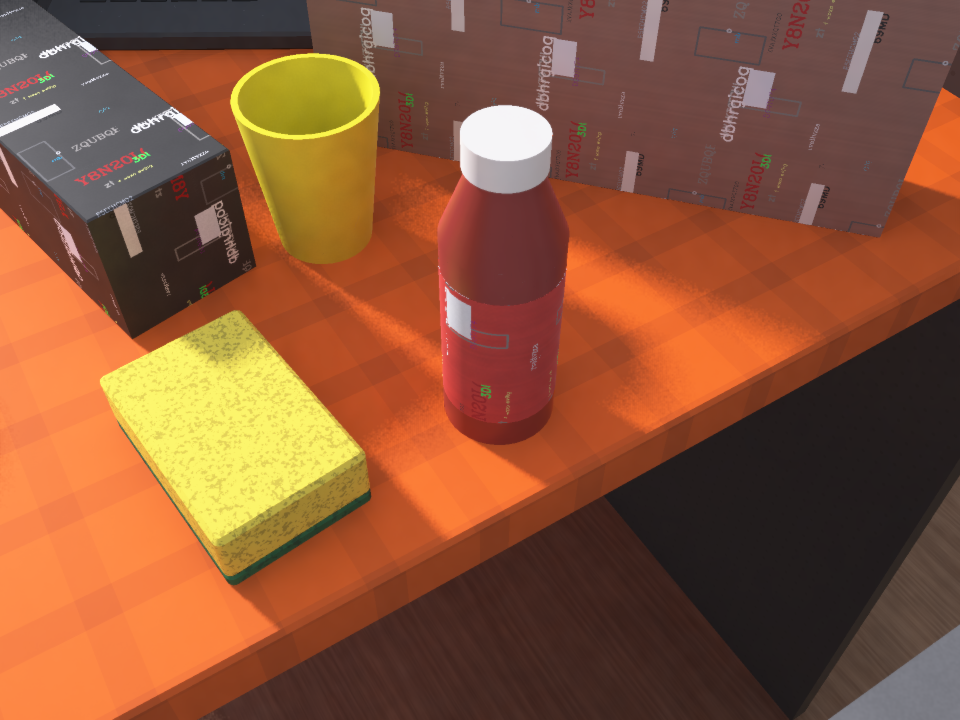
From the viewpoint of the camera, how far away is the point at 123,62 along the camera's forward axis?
0.596m

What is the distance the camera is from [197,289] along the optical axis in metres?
0.458

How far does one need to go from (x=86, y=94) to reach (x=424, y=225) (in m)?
0.168

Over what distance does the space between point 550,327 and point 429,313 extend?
4.12 inches

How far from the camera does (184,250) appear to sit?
439 mm

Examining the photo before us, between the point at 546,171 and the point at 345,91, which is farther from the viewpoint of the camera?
the point at 345,91

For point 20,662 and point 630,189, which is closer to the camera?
point 20,662

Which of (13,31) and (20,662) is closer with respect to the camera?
(20,662)

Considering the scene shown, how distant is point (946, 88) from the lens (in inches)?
22.79

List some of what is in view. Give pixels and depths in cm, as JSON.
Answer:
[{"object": "cup", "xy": [318, 167], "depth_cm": 42.7}, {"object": "bottle", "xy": [502, 278], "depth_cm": 33.7}]

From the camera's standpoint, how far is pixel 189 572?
1.215 feet

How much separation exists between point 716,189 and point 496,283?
8.12 inches

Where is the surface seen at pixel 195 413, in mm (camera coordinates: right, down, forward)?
(-110, 21, 380)

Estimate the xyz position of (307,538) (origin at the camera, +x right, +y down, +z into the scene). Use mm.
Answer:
(-66, 69, 378)

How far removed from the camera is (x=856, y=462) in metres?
0.788

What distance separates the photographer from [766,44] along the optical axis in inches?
17.14

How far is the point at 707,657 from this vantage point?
110.5 cm

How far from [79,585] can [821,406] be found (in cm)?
60.8
